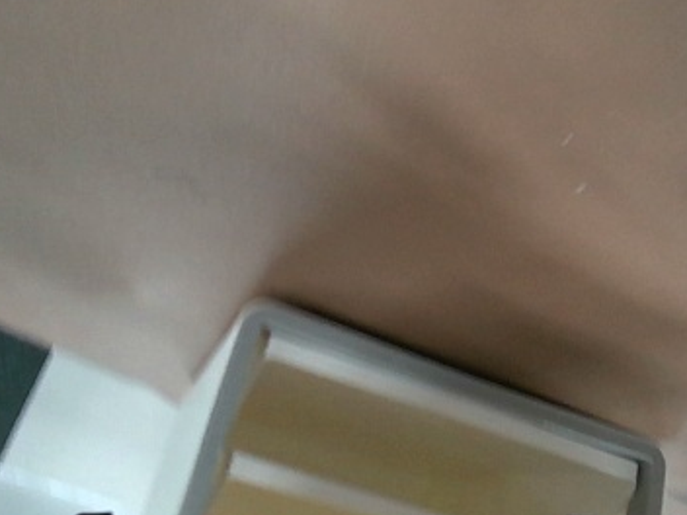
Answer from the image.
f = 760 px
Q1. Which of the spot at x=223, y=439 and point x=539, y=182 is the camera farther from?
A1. The spot at x=223, y=439

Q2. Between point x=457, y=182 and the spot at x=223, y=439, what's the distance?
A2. About 20.1 cm

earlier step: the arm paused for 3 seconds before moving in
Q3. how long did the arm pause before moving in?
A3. 3 seconds

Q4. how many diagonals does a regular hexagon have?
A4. a regular hexagon has nine diagonals.

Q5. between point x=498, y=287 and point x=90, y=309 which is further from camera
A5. Point x=90, y=309

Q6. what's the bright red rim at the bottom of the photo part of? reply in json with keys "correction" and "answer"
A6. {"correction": "the rim is grey, not bright red", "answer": "a box-like or tray-like object with a yellowish-tan inside"}

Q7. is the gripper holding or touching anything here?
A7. no gripper or held object clearly visible

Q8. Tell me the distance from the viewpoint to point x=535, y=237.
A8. About 27.7 cm

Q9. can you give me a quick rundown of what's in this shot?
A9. it's a blurry close-up, mostly filled by a plain brownish surface with soft shadows on it. near the bottom there's a grey-rimmed, box-like object with a yellowish-tan inside and a pale strip across it. something white and a dark patch show in the lower left.

